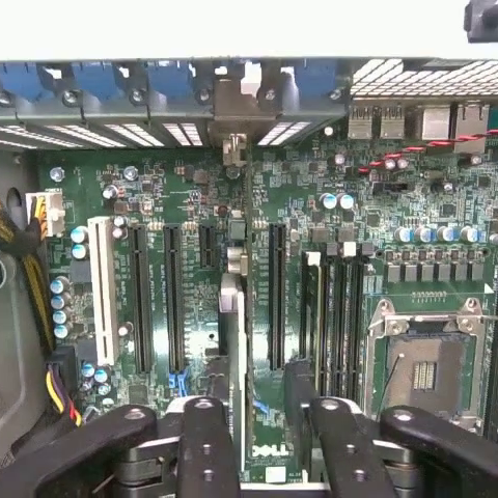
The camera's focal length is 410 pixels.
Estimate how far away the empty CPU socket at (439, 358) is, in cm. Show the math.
Actual size ≈ 7.2 cm
Edge pixels: (373, 354), (480, 361)
Size in pixels = √((480 − 373)² + (361 − 354)²) = 107 px
Distance = focal length × actual size ÷ size in pixels = 410 × 7.2 ÷ 107 = 27.6 cm
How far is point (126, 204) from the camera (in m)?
0.237
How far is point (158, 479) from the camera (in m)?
0.095
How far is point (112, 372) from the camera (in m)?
0.253
